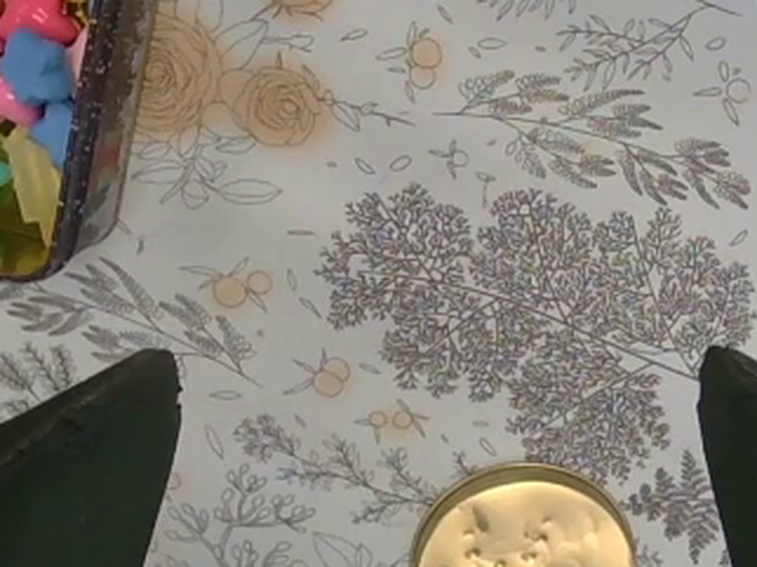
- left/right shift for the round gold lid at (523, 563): right by 2.9 centimeters
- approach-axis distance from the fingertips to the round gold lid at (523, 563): 4.9 centimeters
